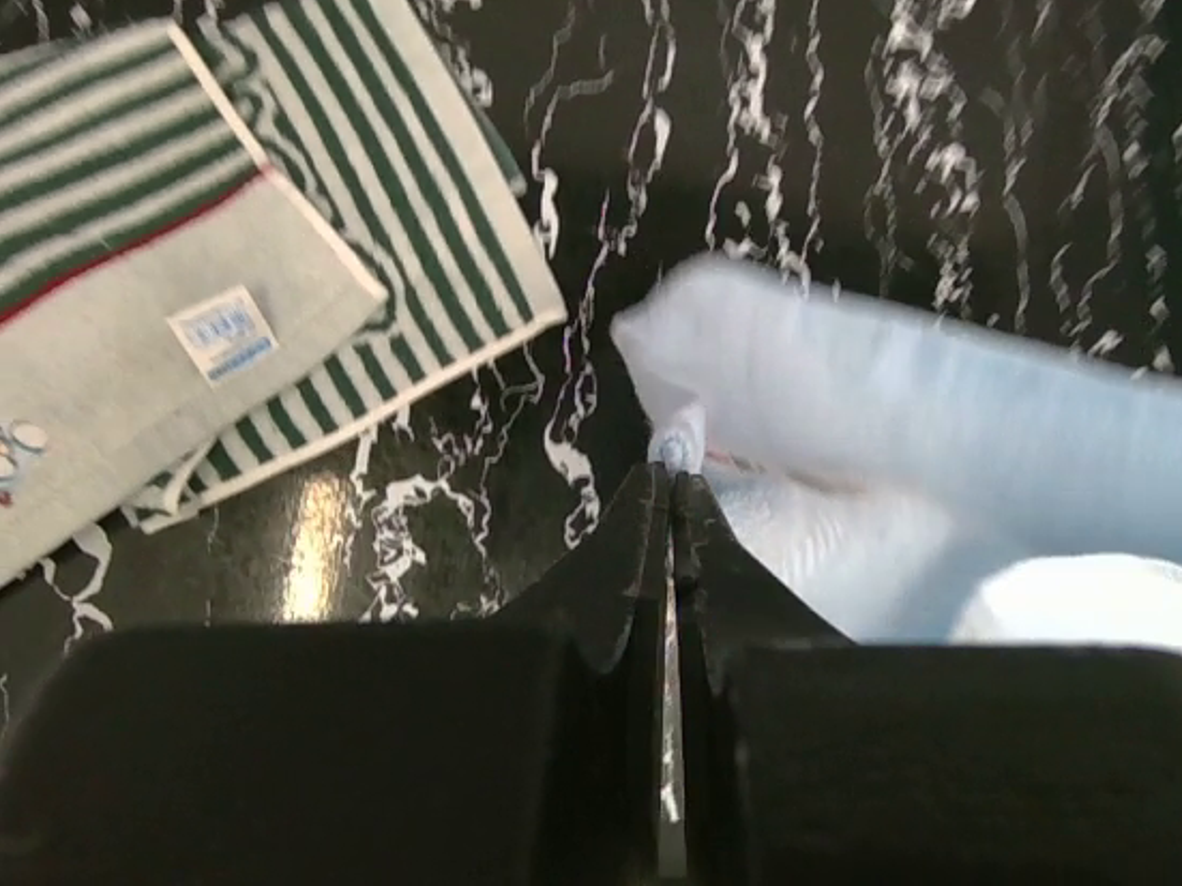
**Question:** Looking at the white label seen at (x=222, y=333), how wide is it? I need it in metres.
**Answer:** The width of the white label seen at (x=222, y=333) is 0.034 metres.

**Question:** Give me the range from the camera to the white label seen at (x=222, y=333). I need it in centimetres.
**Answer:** The distance from the camera to the white label seen at (x=222, y=333) is 37.3 centimetres.

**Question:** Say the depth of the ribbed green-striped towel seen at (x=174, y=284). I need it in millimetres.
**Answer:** From the viewpoint of this photo, the ribbed green-striped towel seen at (x=174, y=284) is 373 millimetres away.

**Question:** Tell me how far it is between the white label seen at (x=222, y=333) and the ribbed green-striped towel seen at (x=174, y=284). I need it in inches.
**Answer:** The real-world distance between the white label seen at (x=222, y=333) and the ribbed green-striped towel seen at (x=174, y=284) is approximately 1.2 inches.

